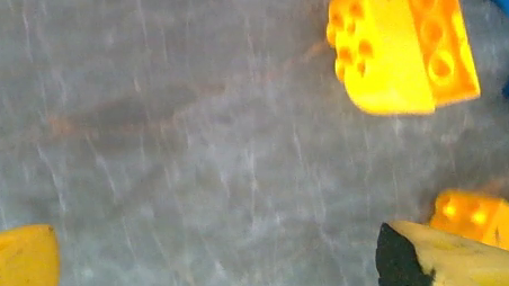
Query: is the claw on the left of the orange lego at (396, 29)?
A. No
B. Yes
Result: B
Query: Advancing 0.24 metres: do the gripper fingertips pass the orange lego at (396, 29)?
A. No
B. Yes
Result: B
